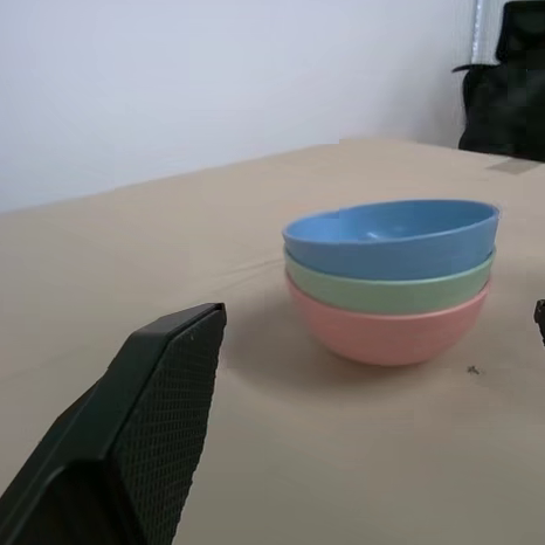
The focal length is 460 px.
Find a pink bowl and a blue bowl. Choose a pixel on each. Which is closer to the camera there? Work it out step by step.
Pink bowl: at (364, 338), depth ≈ 26.4 cm
Blue bowl: at (428, 239), depth ≈ 23.5 cm
Compare the depths: 23.5 < 26.4
Answer: blue bowl
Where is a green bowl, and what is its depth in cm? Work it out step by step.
Location: (356, 295)
Edge pixels: (293, 282), (485, 283)
Span in the image = √((485 - 293)² + (283 - 282)²) = 192 px
Physical span ≈ 11.3 cm
Depth = focal length × physical span / span in the image = 460 × 11.3 / 192 = 27.1 cm
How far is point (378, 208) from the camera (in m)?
0.35
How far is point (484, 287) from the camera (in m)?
0.28
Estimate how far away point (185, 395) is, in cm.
7.8
